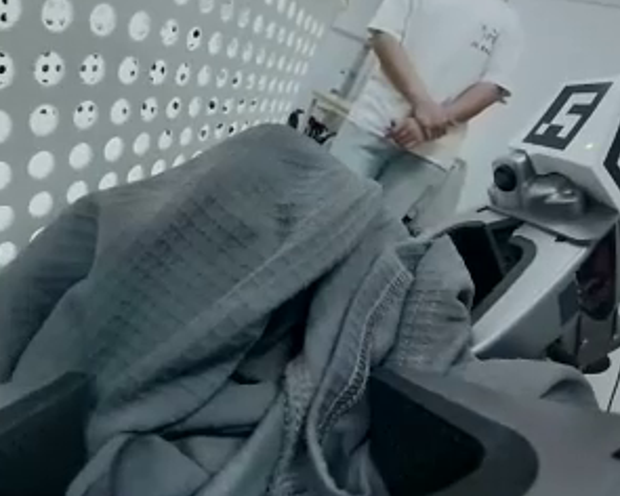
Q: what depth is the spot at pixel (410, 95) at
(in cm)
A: 95.0 centimeters.
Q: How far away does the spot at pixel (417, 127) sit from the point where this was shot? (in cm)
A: 95.8 centimeters.
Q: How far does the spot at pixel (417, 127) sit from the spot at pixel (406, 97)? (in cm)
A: 10.6 centimeters.
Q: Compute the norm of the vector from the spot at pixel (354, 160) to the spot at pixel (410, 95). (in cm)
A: 28.5 centimeters.
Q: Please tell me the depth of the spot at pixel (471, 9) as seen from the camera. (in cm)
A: 86.1 centimeters.
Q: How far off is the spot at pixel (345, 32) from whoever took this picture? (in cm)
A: 372.5 centimeters.
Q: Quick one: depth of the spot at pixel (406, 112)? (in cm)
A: 100.0 centimeters.
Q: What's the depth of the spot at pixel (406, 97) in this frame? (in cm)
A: 96.6 centimeters.
